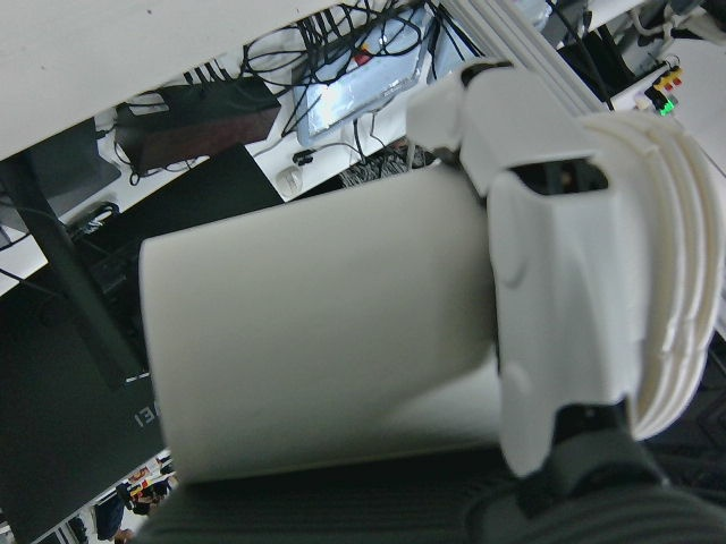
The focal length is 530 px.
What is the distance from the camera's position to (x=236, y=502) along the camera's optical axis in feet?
0.420

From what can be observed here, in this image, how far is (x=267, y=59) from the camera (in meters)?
0.793

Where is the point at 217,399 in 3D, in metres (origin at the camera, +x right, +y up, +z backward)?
(-0.034, -0.028, -0.121)

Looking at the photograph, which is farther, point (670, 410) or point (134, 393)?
point (134, 393)

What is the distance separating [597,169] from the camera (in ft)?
0.337

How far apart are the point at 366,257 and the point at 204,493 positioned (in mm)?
73

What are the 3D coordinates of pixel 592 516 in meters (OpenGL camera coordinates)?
(0.040, -0.042, -0.092)

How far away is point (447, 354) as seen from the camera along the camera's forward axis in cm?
11.8

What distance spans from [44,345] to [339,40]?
1.981ft

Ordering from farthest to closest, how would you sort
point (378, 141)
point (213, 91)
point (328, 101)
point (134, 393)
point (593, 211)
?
point (378, 141)
point (328, 101)
point (213, 91)
point (134, 393)
point (593, 211)

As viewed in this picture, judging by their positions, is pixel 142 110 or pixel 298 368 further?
pixel 142 110

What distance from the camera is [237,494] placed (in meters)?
0.132

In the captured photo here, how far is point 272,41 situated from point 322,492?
0.754 m

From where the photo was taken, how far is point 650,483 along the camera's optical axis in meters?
0.092

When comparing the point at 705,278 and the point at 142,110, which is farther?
the point at 142,110

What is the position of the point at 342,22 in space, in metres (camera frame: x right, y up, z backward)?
(-0.033, 0.372, -0.770)

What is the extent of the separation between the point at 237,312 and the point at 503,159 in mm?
67

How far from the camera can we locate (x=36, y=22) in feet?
1.497

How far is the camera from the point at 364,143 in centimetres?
126.4

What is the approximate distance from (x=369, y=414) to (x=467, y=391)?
23 mm

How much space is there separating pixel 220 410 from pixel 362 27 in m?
0.791

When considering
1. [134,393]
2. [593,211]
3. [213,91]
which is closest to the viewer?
[593,211]

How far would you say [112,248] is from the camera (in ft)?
2.394
